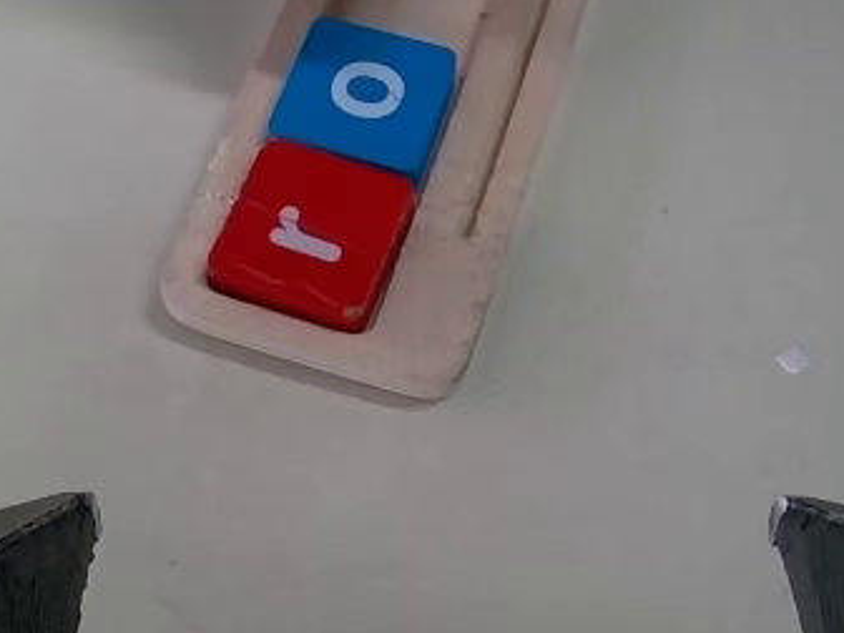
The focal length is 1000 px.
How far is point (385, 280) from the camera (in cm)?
18.4
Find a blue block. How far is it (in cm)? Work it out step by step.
Pixel: (365, 96)
Edge pixels: (292, 70), (445, 119)
Apparent size = sqrt((445 - 292)**2 + (119 - 70)**2) = 161 px
True size ~ 3.1 cm
Depth = focal length * true size / apparent size = 1000 * 3.1 / 161 = 19.3 cm
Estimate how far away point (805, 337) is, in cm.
18.0
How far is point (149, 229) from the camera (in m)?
0.188
